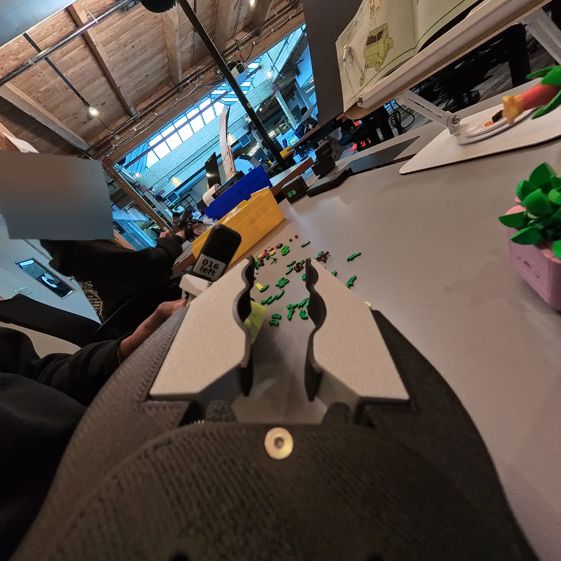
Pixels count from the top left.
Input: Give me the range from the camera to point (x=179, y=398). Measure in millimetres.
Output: Around 62 millimetres.
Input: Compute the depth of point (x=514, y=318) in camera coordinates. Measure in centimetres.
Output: 14.4 centimetres or so.
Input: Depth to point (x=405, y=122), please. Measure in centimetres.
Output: Its depth is about 321.3 centimetres.
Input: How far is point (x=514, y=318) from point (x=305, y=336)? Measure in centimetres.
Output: My estimate is 16.2 centimetres.
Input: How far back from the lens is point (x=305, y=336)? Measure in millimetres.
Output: Roughly 250 millimetres from the viewpoint.
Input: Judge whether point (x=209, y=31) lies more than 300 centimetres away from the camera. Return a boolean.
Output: True
